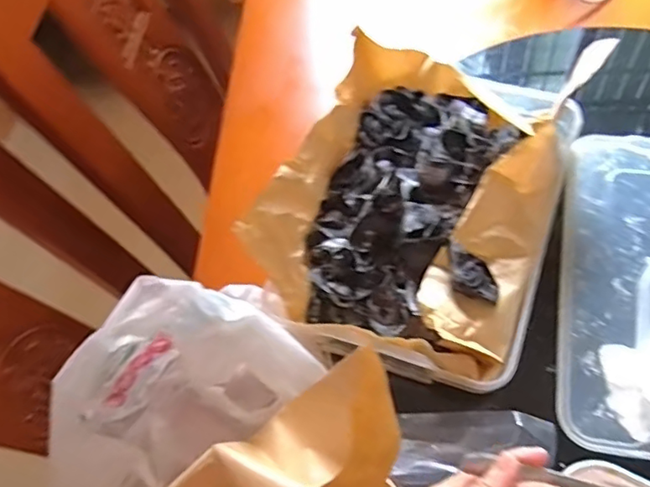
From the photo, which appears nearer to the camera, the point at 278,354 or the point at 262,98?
the point at 278,354

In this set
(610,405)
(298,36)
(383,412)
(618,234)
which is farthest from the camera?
(298,36)

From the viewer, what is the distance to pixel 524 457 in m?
0.34

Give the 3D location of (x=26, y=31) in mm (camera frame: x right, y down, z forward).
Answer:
(-306, -217, 640)

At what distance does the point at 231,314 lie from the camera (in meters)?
0.45

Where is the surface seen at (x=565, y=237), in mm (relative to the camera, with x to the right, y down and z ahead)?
(235, -6, 531)

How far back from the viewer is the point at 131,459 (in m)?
0.50

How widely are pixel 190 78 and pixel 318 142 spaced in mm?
504

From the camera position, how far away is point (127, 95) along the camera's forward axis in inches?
34.19

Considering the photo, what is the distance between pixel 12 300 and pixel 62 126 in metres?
0.21

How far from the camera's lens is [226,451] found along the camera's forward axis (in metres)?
0.42

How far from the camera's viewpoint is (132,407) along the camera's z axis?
59.6cm

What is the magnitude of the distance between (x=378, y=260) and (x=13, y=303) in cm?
45.9

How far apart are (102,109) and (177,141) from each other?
0.16m

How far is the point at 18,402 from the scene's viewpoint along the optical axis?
69.1cm

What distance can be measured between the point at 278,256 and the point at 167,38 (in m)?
0.57

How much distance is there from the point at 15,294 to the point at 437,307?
51.8 centimetres

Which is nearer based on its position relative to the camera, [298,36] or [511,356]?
[511,356]

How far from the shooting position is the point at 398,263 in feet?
1.68

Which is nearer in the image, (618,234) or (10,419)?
(618,234)

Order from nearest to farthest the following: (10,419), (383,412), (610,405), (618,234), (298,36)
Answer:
(383,412) < (610,405) < (618,234) < (10,419) < (298,36)

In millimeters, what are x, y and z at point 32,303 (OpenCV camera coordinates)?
(-354, 75, 724)

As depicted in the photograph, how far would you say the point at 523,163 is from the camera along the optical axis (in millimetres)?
483
